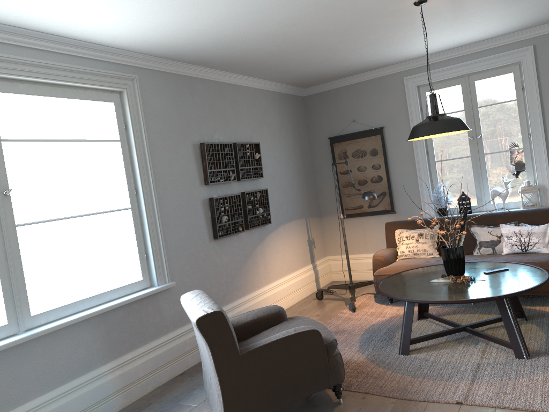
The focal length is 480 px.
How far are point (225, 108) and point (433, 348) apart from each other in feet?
10.2

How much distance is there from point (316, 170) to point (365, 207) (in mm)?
891

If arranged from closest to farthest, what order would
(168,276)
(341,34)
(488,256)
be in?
(168,276), (341,34), (488,256)

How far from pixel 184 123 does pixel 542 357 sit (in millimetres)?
3492

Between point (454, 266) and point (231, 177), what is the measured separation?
2.36 meters

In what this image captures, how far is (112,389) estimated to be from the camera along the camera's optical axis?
3465 millimetres

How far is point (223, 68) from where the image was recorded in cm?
493

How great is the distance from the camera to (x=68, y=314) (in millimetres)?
3322

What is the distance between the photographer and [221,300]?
15.4 feet

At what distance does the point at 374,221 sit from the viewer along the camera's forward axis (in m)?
6.39

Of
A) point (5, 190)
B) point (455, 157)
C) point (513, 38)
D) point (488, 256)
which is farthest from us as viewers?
point (455, 157)

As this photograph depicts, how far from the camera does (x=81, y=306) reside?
3414 mm

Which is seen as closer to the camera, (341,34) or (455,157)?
(341,34)

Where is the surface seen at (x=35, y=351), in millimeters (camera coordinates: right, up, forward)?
(-1538, -952, 3056)

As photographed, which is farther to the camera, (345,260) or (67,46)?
(345,260)

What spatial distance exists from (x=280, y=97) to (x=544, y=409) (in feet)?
14.9

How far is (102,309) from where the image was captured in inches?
136

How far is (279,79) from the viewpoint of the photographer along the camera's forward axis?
5.79m

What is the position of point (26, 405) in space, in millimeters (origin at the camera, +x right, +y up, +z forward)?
(-1545, -1261, 2956)

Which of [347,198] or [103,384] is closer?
[103,384]

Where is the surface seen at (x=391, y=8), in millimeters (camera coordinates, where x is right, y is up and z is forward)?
(950, 1574, 3857)

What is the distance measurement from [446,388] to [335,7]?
282cm

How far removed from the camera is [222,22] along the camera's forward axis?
3.59 meters
